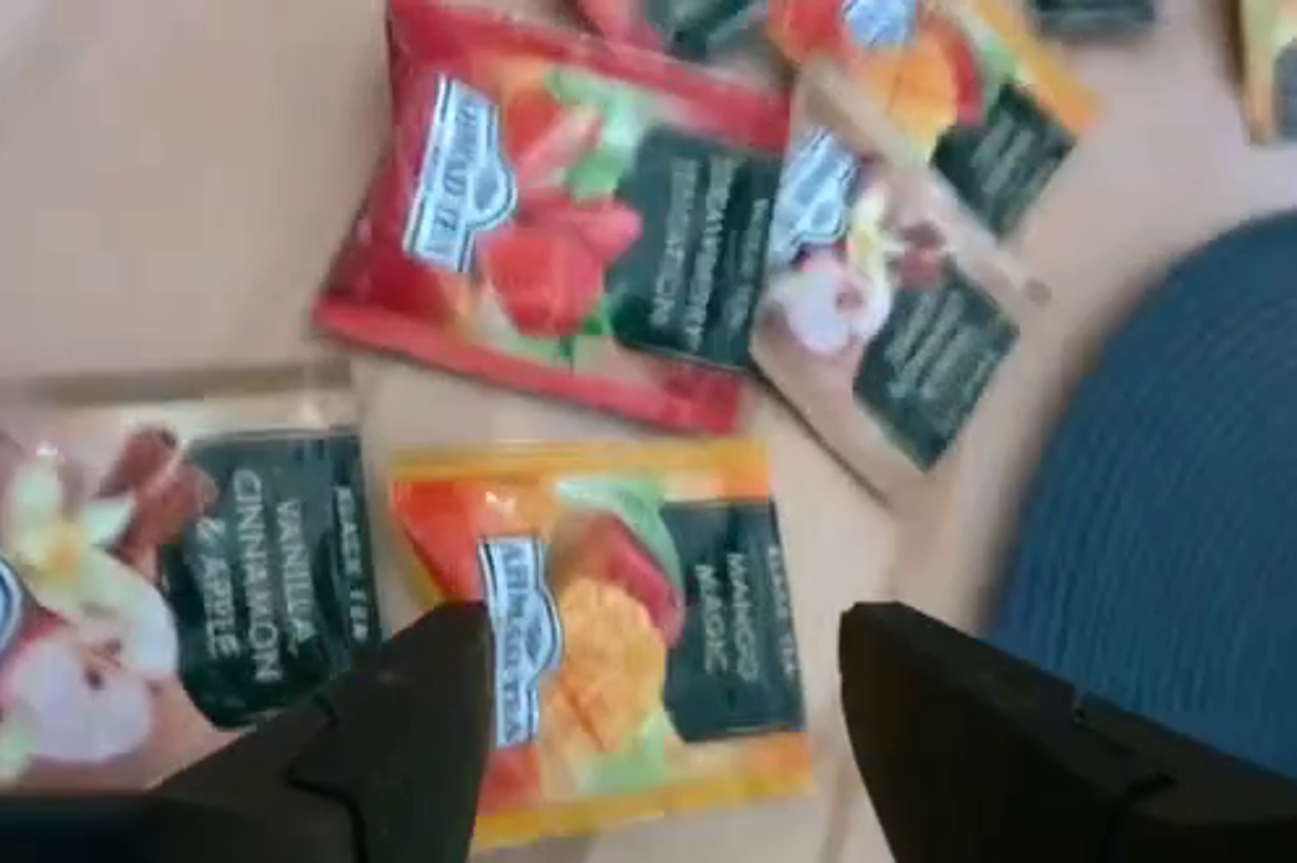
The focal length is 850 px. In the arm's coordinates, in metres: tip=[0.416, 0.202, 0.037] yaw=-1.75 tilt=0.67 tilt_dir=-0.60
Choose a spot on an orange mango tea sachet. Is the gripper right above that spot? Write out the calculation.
Orange mango tea sachet: at (621, 636)
Where the gripper would land: (578, 635)
Error right in the picture: about 0.008 m
Error up in the picture: about 0.000 m
Picture right, in the arm's axes = (cos(yaw), sin(yaw)) = (cos(-1.75), sin(-1.75)) = (-0.178, -0.984)
Picture up, in the arm's axes = (-sin(yaw), cos(yaw)) = (0.984, -0.178)
Move = error right * picture right + error up * picture up = 0.008 * (-0.178, -0.984) + 0.000 * (0.984, -0.178) = (-0.001, -0.008) m
Goal = tip + move = (0.416, 0.202) + (-0.001, -0.008) = (0.415, 0.194) m
Distance to move = sqrt((-0.001)^2 + (-0.008)^2) = 0.008 m
Lined up (within 0.02 m)? 0.008 < 0.02, so yes
